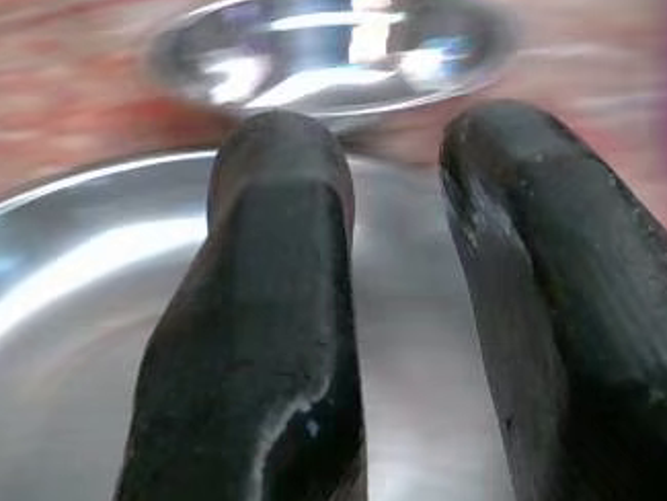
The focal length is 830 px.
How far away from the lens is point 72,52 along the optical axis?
47.6 cm

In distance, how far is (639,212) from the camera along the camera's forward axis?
0.072m

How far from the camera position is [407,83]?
0.336 metres

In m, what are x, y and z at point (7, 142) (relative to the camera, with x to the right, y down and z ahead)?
(-0.148, -0.049, 0.367)

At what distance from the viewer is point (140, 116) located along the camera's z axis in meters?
0.384

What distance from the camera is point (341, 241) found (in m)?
0.072

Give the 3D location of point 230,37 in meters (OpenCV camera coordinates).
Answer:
(-0.044, -0.091, 0.349)

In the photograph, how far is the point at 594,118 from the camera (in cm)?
35.6

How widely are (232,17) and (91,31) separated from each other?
0.628ft

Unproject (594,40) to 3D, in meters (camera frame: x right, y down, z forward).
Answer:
(0.140, -0.114, 0.440)

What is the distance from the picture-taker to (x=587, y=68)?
405mm

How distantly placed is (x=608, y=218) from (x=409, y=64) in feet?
0.923

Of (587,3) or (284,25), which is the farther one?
(587,3)

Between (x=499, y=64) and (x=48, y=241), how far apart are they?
16.7 centimetres

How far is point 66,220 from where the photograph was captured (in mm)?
249

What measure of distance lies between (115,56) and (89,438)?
1.020 feet

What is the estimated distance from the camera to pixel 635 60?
1.356 feet

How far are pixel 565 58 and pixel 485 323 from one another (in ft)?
1.175
